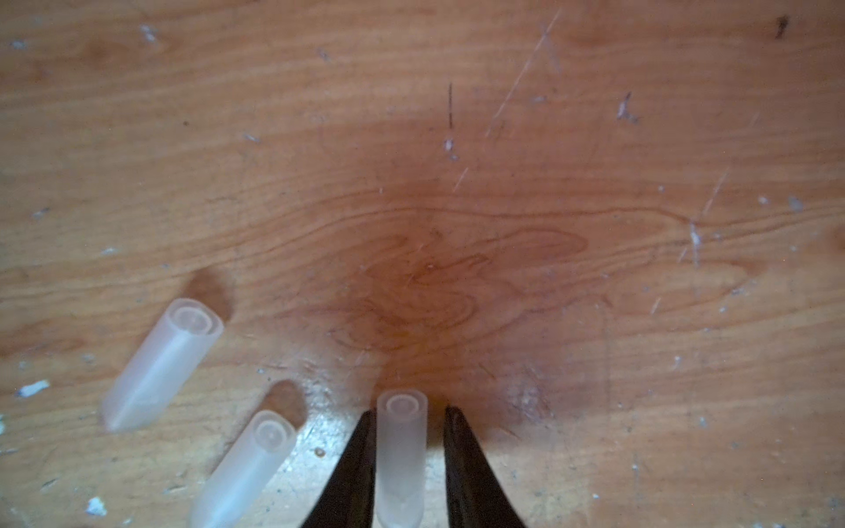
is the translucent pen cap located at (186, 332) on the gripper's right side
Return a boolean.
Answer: False
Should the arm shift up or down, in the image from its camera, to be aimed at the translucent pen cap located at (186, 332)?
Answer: Up.
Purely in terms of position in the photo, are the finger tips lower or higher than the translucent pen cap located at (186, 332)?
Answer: Lower.
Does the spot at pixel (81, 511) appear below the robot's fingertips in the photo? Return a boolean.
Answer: True.
